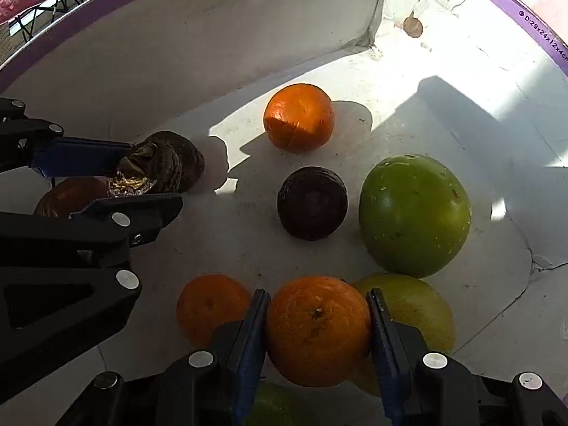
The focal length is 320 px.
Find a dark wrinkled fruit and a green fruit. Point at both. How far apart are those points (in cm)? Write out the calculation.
Dark wrinkled fruit: pixel (311, 195), depth ~ 17.5 cm
Green fruit: pixel (413, 205), depth ~ 14.5 cm
Difference across the image ~ 4.8 cm
Depth difference = 17.5 - 14.5 = 3.0 cm
Distance = sqrt(difference across the image**2 + depth difference**2) = sqrt(4.8**2 + 3.0**2) = 5.7 cm
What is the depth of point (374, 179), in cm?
16.0
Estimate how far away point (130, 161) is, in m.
0.128
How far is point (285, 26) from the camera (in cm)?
19.6
